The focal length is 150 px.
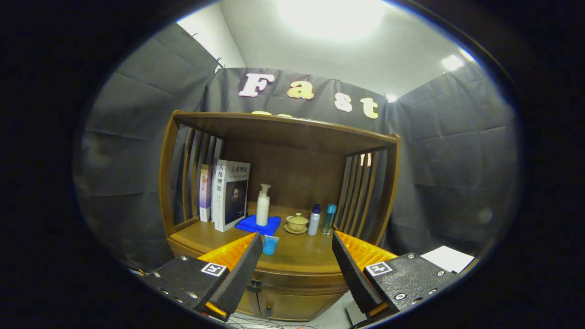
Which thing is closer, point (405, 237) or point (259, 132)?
point (259, 132)

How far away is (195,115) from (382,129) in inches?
56.60

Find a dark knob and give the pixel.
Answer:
(254, 287)

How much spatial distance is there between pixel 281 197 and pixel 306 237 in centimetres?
22.4

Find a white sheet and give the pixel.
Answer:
[447,258]

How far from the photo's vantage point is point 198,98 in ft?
2.883

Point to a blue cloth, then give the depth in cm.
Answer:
(258, 225), 48.6 cm

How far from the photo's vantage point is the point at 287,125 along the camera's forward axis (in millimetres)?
299

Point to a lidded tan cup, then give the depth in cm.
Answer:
[297, 223], 48.5 cm

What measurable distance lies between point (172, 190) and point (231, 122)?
2.750ft

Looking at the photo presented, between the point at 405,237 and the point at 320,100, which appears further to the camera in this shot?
the point at 320,100

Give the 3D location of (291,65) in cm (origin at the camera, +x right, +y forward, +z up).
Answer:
(-7.3, 143.9, 151.5)

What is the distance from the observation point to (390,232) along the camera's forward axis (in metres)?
0.899

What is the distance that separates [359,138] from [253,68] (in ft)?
4.571

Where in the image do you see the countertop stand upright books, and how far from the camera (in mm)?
(230, 193), 444 mm

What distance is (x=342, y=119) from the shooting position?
1.141 m

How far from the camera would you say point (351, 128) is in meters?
0.277

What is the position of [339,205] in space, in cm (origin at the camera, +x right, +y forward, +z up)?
(17.2, 57.4, -16.5)

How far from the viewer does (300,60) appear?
1.442 m

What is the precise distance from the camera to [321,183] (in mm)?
625

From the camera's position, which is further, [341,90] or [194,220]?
[341,90]

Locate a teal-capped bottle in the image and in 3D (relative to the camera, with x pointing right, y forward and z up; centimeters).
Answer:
(329, 218), at (12.0, 52.4, -20.7)

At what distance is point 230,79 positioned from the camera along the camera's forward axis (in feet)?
3.256
